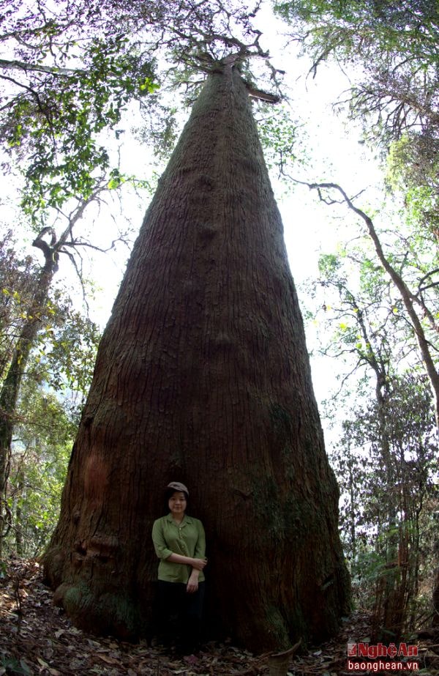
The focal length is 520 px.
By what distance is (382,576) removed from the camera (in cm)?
310

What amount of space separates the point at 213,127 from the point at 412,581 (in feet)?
16.0

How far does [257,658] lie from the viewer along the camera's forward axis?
10.4ft

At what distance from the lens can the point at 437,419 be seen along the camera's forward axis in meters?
6.81

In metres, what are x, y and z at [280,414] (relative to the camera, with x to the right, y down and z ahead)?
(0.46, 0.58, 3.93)

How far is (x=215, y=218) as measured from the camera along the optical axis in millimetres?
4785

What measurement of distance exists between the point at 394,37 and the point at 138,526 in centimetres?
806

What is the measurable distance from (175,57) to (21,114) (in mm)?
2945

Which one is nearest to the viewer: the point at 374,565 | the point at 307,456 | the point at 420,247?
the point at 374,565

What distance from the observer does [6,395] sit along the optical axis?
323 inches

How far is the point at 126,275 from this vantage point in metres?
4.70

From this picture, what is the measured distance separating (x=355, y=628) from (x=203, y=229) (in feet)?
11.1

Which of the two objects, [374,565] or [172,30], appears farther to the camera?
[172,30]

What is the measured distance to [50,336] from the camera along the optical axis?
7.62 metres

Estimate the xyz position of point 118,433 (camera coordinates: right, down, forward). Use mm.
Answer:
(-727, 692, 3730)

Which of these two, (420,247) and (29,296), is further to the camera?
(420,247)

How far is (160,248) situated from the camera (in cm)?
461

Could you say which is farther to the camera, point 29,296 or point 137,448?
point 29,296

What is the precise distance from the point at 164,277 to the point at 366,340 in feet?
28.4

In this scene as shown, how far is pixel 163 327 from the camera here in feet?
13.5

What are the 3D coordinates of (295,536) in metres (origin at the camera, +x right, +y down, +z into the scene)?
(0.53, 1.38, 3.60)

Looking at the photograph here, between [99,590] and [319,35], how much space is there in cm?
999

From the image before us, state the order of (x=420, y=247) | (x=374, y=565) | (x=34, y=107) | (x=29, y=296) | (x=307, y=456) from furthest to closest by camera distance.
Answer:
(x=420, y=247)
(x=29, y=296)
(x=34, y=107)
(x=307, y=456)
(x=374, y=565)
